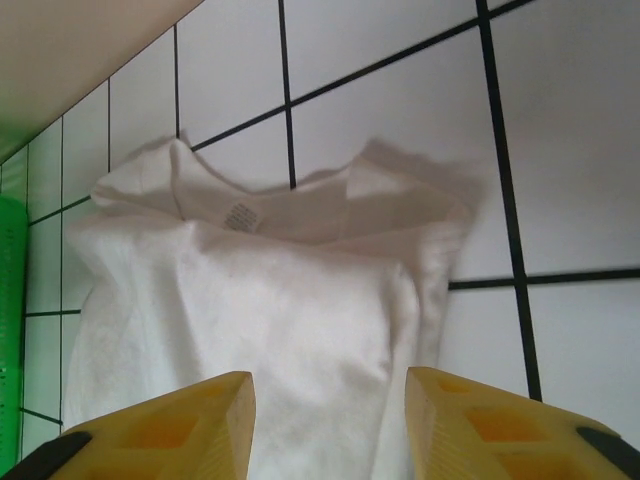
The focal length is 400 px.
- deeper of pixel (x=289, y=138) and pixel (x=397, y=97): pixel (x=289, y=138)
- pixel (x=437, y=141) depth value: 6 inches
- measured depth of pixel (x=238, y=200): 9 inches
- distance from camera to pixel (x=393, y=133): 7 inches
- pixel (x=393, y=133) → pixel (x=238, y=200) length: 4 inches
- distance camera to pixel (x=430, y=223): 6 inches
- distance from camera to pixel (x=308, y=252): 6 inches
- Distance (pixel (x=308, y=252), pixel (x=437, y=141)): 3 inches
